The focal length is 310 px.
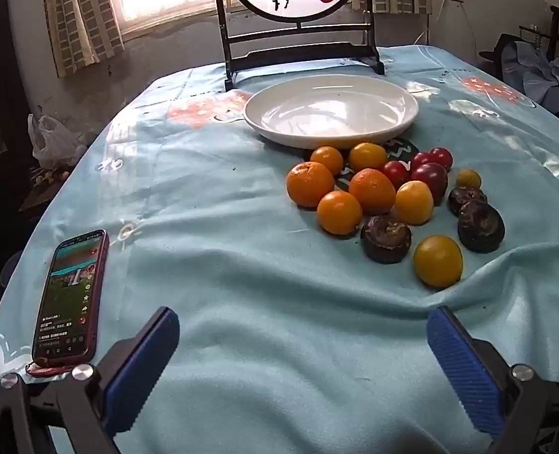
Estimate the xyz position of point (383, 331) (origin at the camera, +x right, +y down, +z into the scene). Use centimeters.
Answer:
(7.0, 7.2, 19.1)

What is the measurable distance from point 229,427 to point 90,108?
5.110ft

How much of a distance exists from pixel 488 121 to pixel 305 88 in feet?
1.03

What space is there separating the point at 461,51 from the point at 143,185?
5.016 feet

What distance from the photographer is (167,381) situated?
0.18m

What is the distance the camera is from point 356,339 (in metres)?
0.19

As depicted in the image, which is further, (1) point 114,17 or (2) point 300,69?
(1) point 114,17

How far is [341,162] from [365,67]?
476mm

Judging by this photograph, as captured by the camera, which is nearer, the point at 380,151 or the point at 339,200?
the point at 339,200

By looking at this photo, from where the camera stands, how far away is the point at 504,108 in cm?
41.2

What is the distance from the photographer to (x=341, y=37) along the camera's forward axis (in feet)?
3.70

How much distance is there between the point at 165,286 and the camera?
249mm

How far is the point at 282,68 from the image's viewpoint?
0.68m

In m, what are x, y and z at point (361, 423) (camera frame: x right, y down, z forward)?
(0.042, 0.106, 0.134)

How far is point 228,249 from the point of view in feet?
0.85

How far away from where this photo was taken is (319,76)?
19.83 inches

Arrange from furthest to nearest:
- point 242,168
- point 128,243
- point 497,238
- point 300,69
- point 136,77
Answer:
point 136,77 > point 300,69 > point 242,168 > point 128,243 > point 497,238

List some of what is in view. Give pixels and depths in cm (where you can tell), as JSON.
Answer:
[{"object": "glossy red cherry tomatoes", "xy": [441, 156]}, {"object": "round orange tangerines", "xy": [309, 184], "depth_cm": 27.8}, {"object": "dark red smartphone", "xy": [72, 298], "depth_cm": 23.8}, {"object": "smooth yellow round fruits", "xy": [438, 260], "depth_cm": 19.7}, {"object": "dark red plum-like fruit", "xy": [429, 177], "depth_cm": 26.6}, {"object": "table", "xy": [253, 403], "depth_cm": 15.8}]
